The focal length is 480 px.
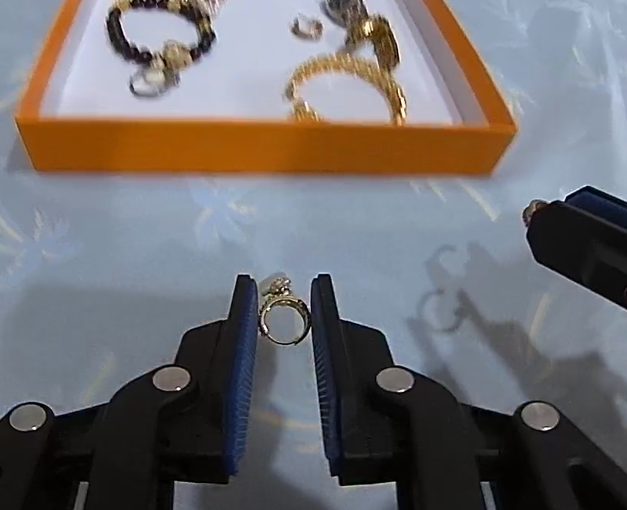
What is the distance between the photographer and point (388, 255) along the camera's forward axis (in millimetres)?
182

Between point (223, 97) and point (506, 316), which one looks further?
point (223, 97)

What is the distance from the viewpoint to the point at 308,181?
0.192 m

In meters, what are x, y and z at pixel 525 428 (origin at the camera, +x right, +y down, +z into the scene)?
(0.036, 0.031, 0.071)

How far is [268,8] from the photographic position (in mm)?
251

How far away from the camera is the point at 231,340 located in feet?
0.320

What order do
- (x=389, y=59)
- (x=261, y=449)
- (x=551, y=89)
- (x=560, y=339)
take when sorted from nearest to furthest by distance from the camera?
(x=261, y=449) < (x=560, y=339) < (x=389, y=59) < (x=551, y=89)

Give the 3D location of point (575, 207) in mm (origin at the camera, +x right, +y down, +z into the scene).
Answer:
(72, -10, 115)

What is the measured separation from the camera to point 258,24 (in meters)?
0.241

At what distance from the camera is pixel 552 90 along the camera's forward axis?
0.261 m

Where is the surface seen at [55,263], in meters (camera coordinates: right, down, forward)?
(-0.092, 0.006, 0.153)

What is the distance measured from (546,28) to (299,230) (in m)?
0.267

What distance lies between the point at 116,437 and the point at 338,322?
0.054 metres

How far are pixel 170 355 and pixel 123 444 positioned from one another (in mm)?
82

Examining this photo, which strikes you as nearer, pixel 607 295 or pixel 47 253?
pixel 607 295

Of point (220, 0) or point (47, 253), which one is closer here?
point (47, 253)

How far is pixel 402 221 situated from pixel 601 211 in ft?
0.280

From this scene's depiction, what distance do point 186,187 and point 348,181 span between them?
0.067m

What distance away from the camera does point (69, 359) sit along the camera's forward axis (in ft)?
0.452

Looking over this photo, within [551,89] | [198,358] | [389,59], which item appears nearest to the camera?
[198,358]

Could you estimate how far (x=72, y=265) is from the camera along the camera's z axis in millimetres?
154

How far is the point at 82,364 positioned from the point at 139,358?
0.76 inches

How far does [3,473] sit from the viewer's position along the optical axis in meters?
0.056
